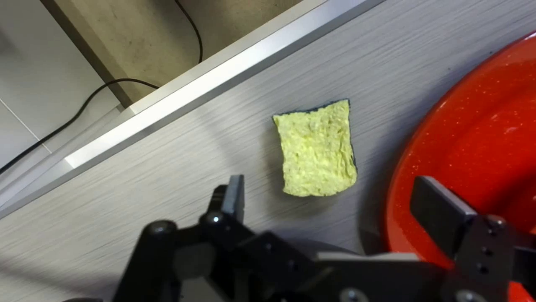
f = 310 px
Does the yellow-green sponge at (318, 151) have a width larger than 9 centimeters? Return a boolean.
false

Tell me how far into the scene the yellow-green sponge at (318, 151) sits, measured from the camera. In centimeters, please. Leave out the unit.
21.6

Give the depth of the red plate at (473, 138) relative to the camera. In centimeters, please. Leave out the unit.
21.5

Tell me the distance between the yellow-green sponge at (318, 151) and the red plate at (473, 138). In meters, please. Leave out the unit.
0.109

